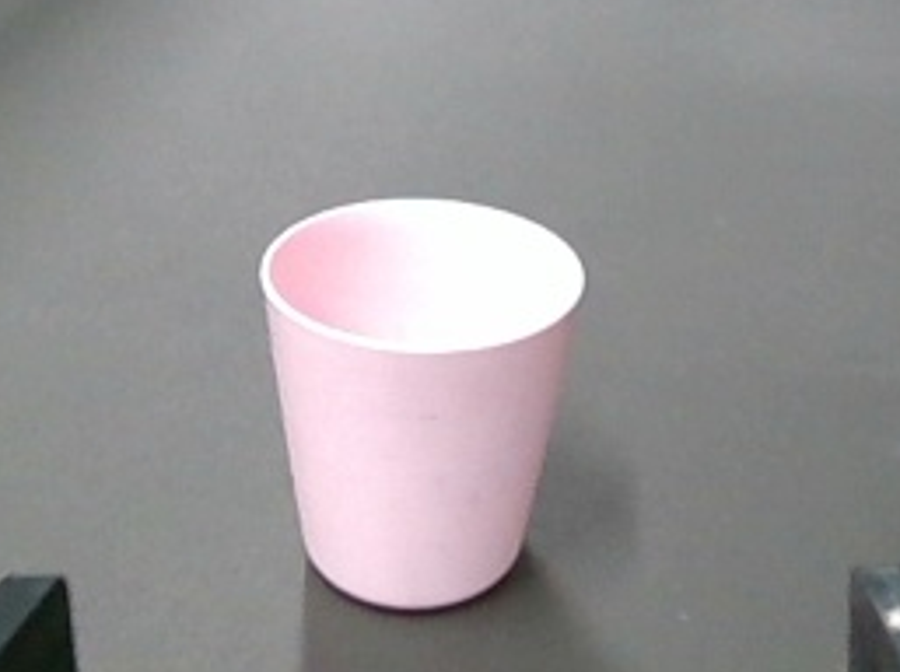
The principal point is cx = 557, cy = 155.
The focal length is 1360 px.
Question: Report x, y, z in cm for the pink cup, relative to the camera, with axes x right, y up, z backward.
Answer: (-3.7, -4.2, -35.8)

